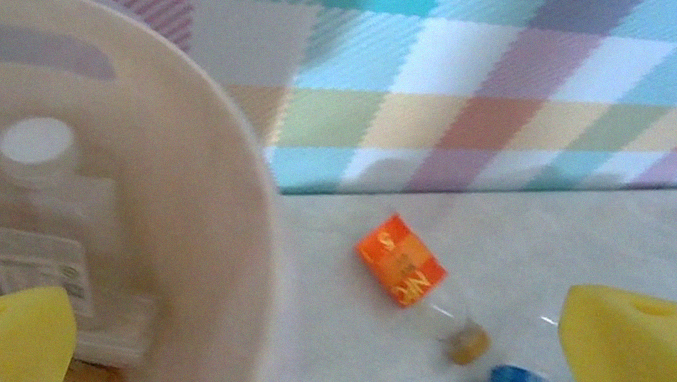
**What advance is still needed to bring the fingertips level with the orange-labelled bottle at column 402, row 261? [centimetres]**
29

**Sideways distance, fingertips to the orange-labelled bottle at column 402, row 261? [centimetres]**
right 9

